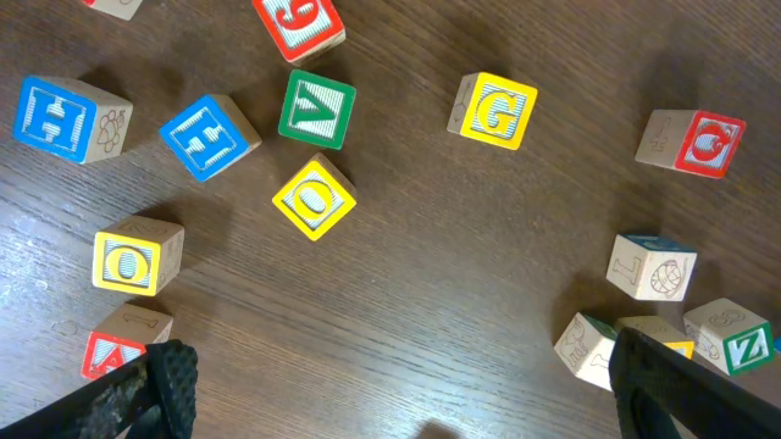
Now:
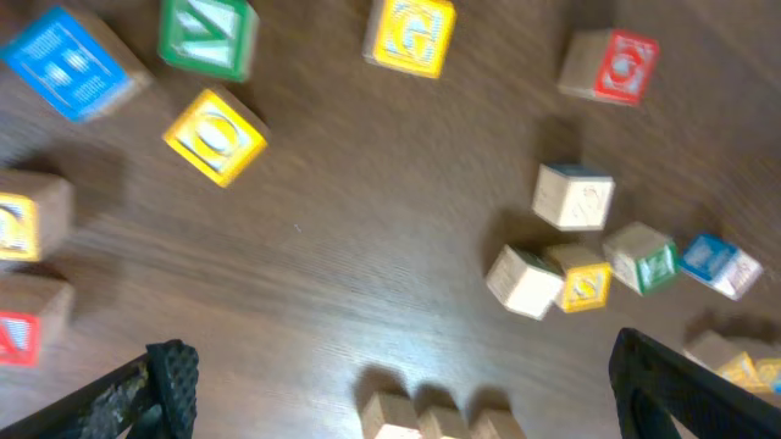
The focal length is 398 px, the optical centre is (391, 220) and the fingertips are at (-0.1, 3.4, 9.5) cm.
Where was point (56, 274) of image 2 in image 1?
[164, 308]
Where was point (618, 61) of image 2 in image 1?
[701, 138]
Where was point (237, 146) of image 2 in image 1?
[331, 207]
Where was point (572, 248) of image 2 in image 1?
[651, 320]
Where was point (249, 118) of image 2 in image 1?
[343, 182]
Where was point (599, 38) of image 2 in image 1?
[681, 117]
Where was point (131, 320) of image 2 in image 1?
[217, 354]
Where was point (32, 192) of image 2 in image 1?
[160, 238]
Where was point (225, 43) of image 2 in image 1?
[330, 119]
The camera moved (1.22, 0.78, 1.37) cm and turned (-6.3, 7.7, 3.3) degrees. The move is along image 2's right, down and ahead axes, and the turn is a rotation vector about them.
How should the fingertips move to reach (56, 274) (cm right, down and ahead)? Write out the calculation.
In image 1: (164, 308)
Lens distortion: small
Corrected for the turn = (164, 308) rotated by (6.3, -7.7, -3.3) degrees = (97, 284)
Disparity in x = 97 − 56 = 41 px
Pixels from centre = 97 − 391 = -294 px
Depth = (focal length × move right − pixels from centre × move ahead) ÷ disparity = (398 × 1.22 − (-294) × 1.37) ÷ 41 = (485.56 − (-402.78)) ÷ 41 = 888.34 ÷ 41 = 21.7 cm
Right of the camera ≈ -18.5 cm
Down from the camera ≈ 3.0 cm
From the fingertips = (right, down, depth) − fingertips = (-18.5, 3.0, 21.7) − (-0.1, 3.4, 9.5) = (-18.4, -0.4, 12.2) cm
Between the fingers? no
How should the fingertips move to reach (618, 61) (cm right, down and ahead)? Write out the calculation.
In image 1: (701, 138)
Lens distortion: small
Corrected for the turn = (701, 138) rotated by (6.3, -7.7, -3.3) degrees = (624, 85)
Disparity in y = 85 − 61 = 24 px
Pixels from centre = 85 − 220 = -135 px
Depth = (focal length × move down − pixels from centre × move ahead) ÷ disparity = (398 × 0.78 − (-135) × 1.37) ÷ 24 = (310.44 − (-184.95)) ÷ 24 = 495.39 ÷ 24 = 20.6 cm
Right of the camera ≈ 11.9 cm
Down from the camera ≈ -8.4 cm
From the fingertips = (right, down, depth) − fingertips = (11.9, -8.4, 20.6) − (-0.1, 3.4, 9.5) = (12.0, -11.8, 11.1) cm
Between the fingers? no
